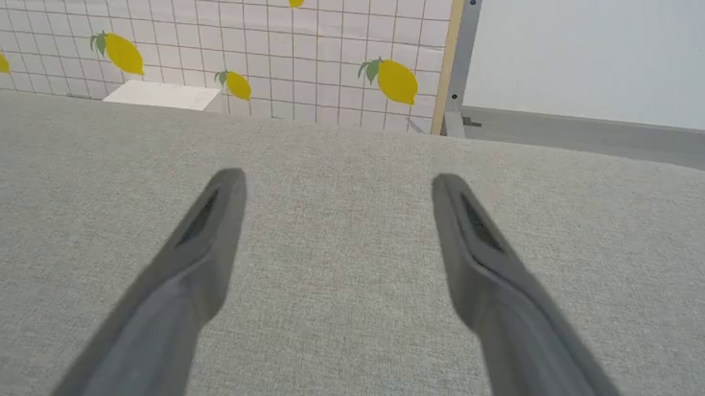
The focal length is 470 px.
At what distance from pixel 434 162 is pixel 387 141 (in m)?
0.051

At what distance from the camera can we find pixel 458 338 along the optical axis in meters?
0.262

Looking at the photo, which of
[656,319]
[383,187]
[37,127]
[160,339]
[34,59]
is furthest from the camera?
[34,59]

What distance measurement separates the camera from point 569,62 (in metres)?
1.042

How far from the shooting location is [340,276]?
290 mm

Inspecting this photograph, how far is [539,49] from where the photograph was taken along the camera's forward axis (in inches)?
40.59

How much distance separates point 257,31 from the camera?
89.0cm

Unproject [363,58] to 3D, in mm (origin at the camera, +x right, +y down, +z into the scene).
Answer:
(22, -272, 898)

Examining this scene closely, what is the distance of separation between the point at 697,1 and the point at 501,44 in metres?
0.381

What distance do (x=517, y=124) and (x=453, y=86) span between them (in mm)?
188

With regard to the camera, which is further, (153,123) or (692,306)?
(153,123)

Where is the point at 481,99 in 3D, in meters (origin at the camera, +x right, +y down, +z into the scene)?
(0.307, -0.235, 1.121)

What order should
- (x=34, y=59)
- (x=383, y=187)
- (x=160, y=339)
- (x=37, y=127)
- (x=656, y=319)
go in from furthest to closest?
(x=34, y=59), (x=37, y=127), (x=383, y=187), (x=656, y=319), (x=160, y=339)

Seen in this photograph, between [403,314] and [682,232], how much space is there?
9.12 inches

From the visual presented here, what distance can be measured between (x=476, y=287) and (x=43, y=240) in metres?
0.303

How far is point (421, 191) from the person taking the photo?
36.7cm

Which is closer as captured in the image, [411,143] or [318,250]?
[318,250]

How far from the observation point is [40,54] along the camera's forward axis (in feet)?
3.227

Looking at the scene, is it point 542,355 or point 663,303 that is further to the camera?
point 663,303

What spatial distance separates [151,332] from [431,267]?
0.806 feet

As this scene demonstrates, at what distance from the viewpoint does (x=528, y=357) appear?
0.070 meters

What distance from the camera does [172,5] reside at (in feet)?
2.881

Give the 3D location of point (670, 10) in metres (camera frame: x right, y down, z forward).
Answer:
(0.647, -0.380, 0.946)
